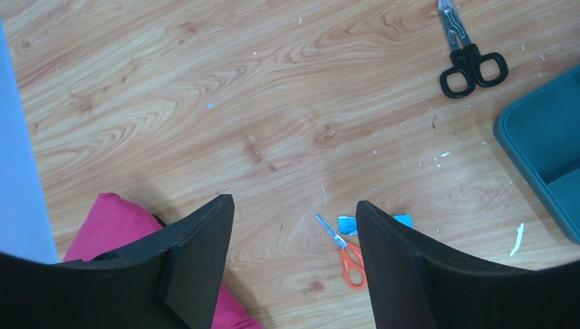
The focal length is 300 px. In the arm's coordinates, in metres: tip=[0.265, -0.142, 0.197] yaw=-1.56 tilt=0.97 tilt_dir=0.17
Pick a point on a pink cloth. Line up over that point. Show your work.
Pink cloth: pixel (117, 223)
Spot straight below the gripper: (332, 197)
Error right in the image ≈ -0.228 m
Error up in the image ≈ -0.033 m
Image right, in the arm's axes = (cos(yaw), sin(yaw)) = (cos(-1.56), sin(-1.56)) = (0.011, -1.000)
Image up, in the arm's axes = (-sin(yaw), cos(yaw)) = (1.000, 0.011)
Move = error right × image right + error up × image up = -0.228 × (0.011, -1.000) + (-0.033) × (1.000, 0.011) = (-0.036, 0.228) m
Goal = tip + move = (0.265, -0.142) + (-0.036, 0.228) = (0.229, 0.086) m
Length of the move = √((-0.036)² + 0.228²) = 0.231 m
Lined up already (within 0.02 m)? 0.231 ≥ 0.02, so no
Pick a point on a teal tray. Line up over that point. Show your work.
Teal tray: pixel (536, 127)
Spot straight below the gripper: (332, 197)
Error right in the image ≈ 0.199 m
Error up in the image ≈ 0.074 m
Image right, in the arm's axes = (cos(yaw), sin(yaw)) = (cos(-1.56), sin(-1.56)) = (0.011, -1.000)
Image up, in the arm's axes = (-sin(yaw), cos(yaw)) = (1.000, 0.011)
Move = error right × image right + error up × image up = 0.199 × (0.011, -1.000) + 0.074 × (1.000, 0.011) = (0.076, -0.198) m
Goal = tip + move = (0.265, -0.142) + (0.076, -0.198) = (0.341, -0.340) m
Length of the move = √(0.076² + (-0.198)²) = 0.212 m
Lined up already (within 0.02 m)? 0.212 ≥ 0.02, so no
